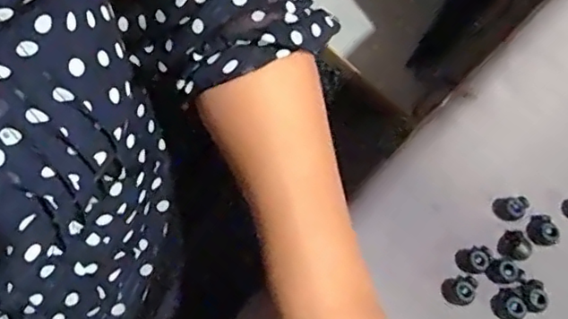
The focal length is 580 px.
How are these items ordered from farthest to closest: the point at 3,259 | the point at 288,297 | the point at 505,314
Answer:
the point at 505,314, the point at 288,297, the point at 3,259

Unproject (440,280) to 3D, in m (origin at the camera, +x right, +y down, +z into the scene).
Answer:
(0.098, 0.076, 0.399)

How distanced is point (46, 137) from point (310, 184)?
0.157 m

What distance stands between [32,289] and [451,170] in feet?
0.945

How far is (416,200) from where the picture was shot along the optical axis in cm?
41.6

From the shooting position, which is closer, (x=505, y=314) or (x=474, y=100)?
(x=505, y=314)

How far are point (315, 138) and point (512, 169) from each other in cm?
17.0

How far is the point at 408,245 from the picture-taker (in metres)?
0.406

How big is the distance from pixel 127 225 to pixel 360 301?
0.148 m

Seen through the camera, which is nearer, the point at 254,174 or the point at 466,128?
the point at 254,174

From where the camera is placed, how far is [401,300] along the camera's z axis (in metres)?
0.393

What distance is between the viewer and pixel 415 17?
106.8 cm

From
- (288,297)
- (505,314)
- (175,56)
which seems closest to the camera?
(288,297)

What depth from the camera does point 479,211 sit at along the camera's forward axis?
421mm

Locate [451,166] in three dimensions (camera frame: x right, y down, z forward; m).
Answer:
(0.116, 0.003, 0.432)

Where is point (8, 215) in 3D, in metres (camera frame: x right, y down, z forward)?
(-0.109, 0.023, 0.220)

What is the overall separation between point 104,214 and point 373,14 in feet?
2.912

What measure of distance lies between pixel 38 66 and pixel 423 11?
3.047ft

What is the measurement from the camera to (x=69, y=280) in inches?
12.57

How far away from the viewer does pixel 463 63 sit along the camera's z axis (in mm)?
1060

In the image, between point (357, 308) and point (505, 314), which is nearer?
point (357, 308)

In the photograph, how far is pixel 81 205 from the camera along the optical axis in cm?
25.9

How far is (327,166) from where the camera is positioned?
347mm
